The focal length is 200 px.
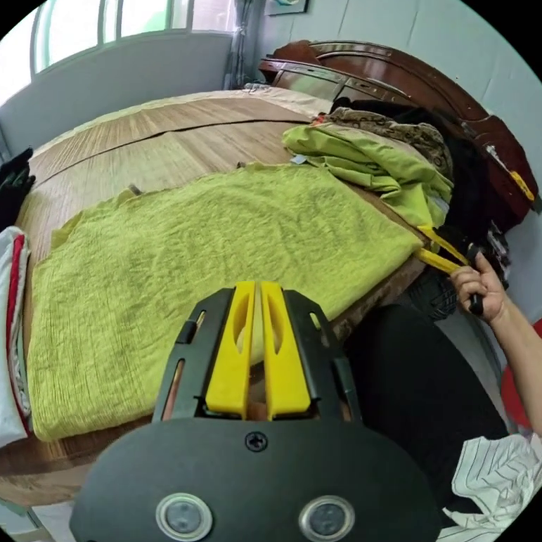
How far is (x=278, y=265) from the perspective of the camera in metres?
0.286

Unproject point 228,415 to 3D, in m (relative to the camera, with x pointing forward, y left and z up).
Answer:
(0.056, 0.014, -0.049)

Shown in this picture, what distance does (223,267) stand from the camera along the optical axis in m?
0.271

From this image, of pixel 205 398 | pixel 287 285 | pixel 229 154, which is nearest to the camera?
pixel 205 398

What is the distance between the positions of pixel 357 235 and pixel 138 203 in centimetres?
42.4

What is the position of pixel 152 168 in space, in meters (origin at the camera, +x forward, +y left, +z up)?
(0.426, 0.302, 0.276)

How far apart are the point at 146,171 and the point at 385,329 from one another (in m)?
0.624

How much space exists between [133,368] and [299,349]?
0.654ft

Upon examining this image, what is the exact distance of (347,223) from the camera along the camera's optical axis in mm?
367

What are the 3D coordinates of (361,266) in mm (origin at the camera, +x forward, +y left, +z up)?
(312, -150, 10)

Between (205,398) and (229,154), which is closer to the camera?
(205,398)

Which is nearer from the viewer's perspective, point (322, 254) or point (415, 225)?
point (322, 254)

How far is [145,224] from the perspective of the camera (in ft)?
0.959

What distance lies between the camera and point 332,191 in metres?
0.417

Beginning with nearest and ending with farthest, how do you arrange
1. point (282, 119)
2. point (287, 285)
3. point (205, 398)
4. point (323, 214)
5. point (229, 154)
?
point (205, 398) → point (287, 285) → point (323, 214) → point (229, 154) → point (282, 119)

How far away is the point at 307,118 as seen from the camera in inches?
37.12

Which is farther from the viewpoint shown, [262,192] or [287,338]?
[262,192]

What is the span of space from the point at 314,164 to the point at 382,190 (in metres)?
0.209

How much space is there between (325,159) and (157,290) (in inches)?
22.22

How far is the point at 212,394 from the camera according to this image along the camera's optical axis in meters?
0.059

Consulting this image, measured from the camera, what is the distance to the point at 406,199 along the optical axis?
0.482 metres

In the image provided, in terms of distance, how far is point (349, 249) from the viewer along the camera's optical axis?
12.95 inches

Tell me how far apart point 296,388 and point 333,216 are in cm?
35.8
